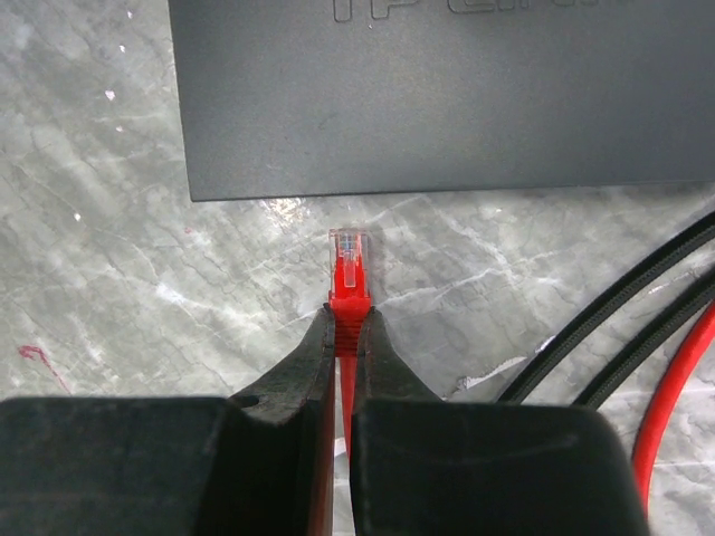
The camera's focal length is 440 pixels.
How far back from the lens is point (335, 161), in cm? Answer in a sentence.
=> Point (335, 161) sits 12.4 cm from the camera.
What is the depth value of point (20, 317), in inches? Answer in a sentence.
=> Point (20, 317) appears at a camera distance of 6.5 in.
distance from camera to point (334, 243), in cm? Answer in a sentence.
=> In this image, the depth of point (334, 243) is roughly 14.1 cm.
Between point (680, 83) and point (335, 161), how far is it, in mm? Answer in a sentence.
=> The estimated distance from point (680, 83) to point (335, 161) is 89 mm.
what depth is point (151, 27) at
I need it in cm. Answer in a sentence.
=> The z-distance from the camera to point (151, 27) is 14.1 cm.
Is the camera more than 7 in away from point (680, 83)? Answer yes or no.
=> No
